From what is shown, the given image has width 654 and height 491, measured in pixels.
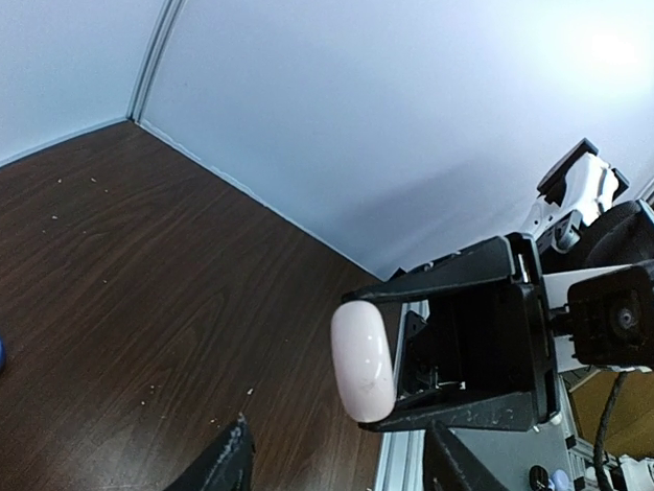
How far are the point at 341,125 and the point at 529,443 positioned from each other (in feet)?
2.325

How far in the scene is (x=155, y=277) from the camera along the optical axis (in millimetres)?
423

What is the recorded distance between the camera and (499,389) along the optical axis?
0.152 metres

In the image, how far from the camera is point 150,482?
0.799 feet

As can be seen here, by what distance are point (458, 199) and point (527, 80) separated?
26.3 cm

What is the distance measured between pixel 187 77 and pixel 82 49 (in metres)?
0.243

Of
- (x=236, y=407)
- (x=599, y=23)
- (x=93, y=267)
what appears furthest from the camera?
(x=599, y=23)

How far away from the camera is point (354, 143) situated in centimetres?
64.2

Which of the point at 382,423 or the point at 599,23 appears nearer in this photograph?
the point at 382,423

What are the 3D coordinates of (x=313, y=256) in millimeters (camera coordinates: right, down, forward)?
(-24, 20, 634)

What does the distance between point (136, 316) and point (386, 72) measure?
0.547 meters

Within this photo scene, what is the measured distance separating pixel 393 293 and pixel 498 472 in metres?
0.520

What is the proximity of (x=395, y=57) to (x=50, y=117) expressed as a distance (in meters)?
0.628

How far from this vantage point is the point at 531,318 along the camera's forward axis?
14.4 cm

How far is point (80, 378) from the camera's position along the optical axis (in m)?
0.277

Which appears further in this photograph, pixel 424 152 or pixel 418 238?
pixel 418 238

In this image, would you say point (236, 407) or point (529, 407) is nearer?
point (529, 407)

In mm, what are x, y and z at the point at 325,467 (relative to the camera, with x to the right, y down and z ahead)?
(-3, 249, 342)

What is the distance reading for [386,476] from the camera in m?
0.364

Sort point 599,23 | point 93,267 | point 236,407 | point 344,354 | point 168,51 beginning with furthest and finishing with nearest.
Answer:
1. point 168,51
2. point 599,23
3. point 93,267
4. point 236,407
5. point 344,354

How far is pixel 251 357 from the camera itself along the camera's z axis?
0.411 metres

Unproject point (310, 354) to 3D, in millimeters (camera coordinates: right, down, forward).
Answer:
(-22, 148, 462)

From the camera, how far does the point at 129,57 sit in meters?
0.578
